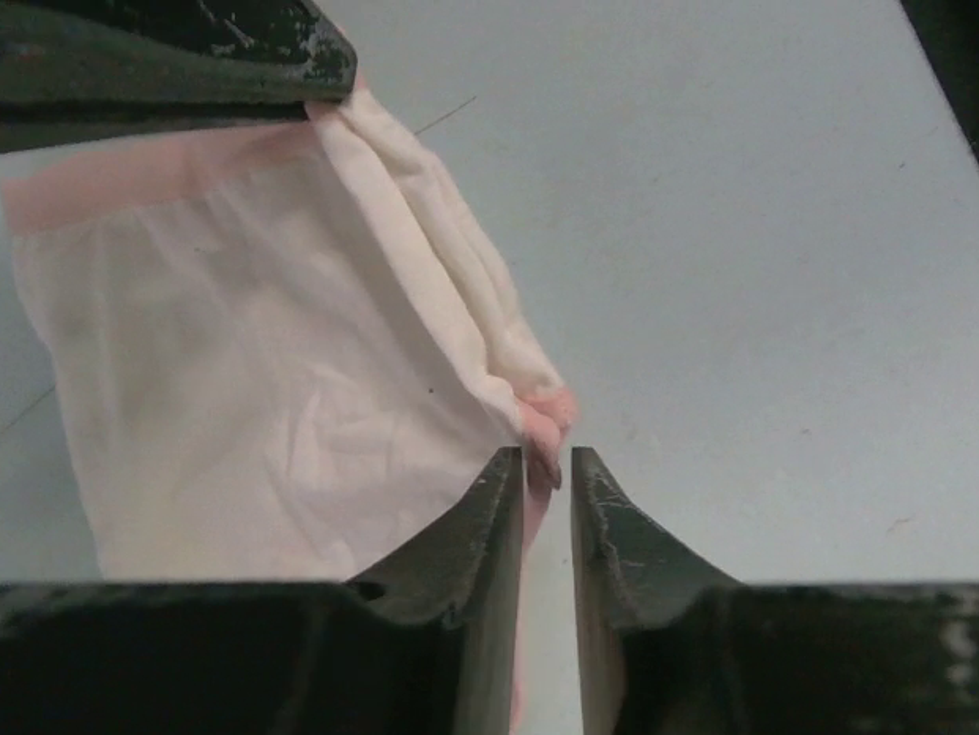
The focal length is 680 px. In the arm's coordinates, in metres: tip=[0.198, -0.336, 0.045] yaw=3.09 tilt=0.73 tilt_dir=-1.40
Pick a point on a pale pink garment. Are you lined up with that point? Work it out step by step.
Pale pink garment: at (265, 287)
Where the gripper would land, going straight down: (553, 454)
Error right in the picture ≈ -0.081 m
Error up in the picture ≈ 0.039 m
Picture right, in the arm's axes = (cos(yaw), sin(yaw)) = (cos(3.09), sin(3.09)) = (-0.999, 0.052)
Picture up, in the arm's axes = (-sin(yaw), cos(yaw)) = (-0.052, -0.999)
Move = error right × picture right + error up × picture up = -0.081 × (-0.999, 0.052) + 0.039 × (-0.052, -0.999) = (0.079, -0.043) m
Target = tip + move = (0.198, -0.336) + (0.079, -0.043) = (0.277, -0.379) m
Distance to move = √(0.079² + (-0.043)²) = 0.090 m
Lined up (within 0.02 m)? 0.090 ≥ 0.02, so no
